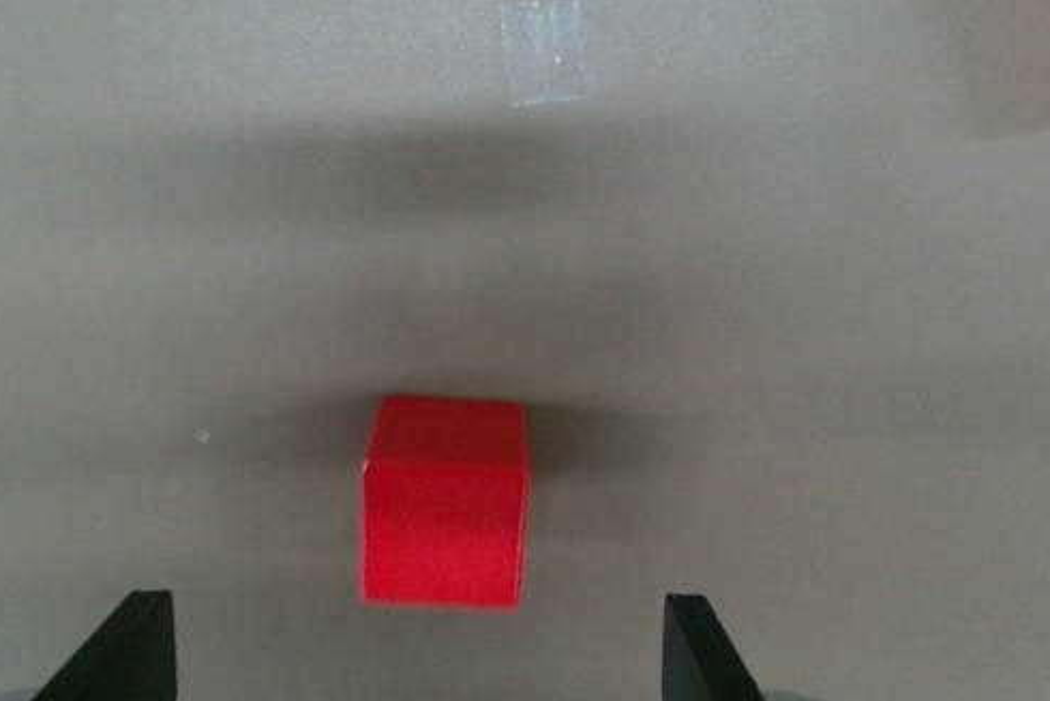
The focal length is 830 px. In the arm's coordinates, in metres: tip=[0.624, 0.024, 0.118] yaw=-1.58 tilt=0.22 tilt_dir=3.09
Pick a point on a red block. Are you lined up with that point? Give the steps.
Red block: pixel (446, 472)
Spot straight below the gripper: (446, 375)
Error right in the picture ~ 0.002 m
Error up in the picture ~ -0.011 m
Picture right, in the arm's axes = (cos(yaw), sin(yaw)) = (cos(-1.58), sin(-1.58)) = (-0.009, -1.000)
Picture up, in the arm's axes = (-sin(yaw), cos(yaw)) = (1.000, -0.009)
Move = error right * picture right + error up * picture up = 0.002 * (-0.009, -1.000) + (-0.011) * (1.000, -0.009) = (-0.011, -0.002) m
New position = tip + move = (0.624, 0.024) + (-0.011, -0.002) = (0.613, 0.022) m
Length of the move = sqrt((-0.011)**2 + (-0.002)**2) = 0.011 m
Lined up (within 0.02 m)? 0.011 < 0.02, so yes
